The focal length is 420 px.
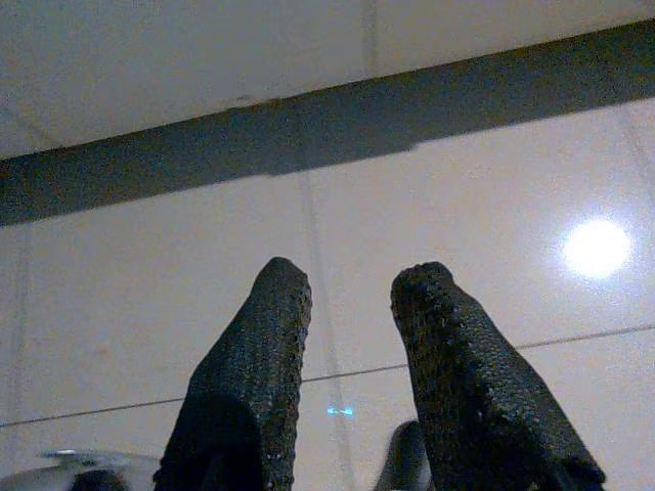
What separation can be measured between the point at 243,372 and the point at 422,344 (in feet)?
0.127

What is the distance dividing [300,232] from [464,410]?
681mm

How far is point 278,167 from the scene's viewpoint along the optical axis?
2.568 feet

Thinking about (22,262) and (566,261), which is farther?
(22,262)

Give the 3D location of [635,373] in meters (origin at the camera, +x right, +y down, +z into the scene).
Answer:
(0.459, 0.194, 0.604)

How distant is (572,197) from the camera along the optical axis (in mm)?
710

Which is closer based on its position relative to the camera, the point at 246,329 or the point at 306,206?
the point at 246,329

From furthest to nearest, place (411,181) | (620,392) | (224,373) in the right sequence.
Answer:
(411,181) → (620,392) → (224,373)

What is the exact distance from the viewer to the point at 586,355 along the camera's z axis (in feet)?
2.042

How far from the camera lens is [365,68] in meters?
0.728

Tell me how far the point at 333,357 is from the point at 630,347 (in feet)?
1.497

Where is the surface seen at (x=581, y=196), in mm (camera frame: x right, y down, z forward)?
(447, -80, 710)

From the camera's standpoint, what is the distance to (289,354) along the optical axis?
0.225 feet

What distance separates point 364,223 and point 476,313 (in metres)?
0.662

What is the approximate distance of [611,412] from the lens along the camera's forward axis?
58.4 cm

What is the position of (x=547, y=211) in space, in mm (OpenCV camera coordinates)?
(384, -54, 707)

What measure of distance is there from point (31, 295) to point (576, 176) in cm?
103.4

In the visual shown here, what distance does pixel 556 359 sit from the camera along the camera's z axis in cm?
62.6

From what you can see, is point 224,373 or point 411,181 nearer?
point 224,373

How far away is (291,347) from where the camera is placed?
7.0 cm

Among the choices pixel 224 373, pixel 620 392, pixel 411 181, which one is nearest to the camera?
pixel 224 373

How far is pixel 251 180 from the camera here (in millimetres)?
784

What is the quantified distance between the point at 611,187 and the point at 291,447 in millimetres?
824
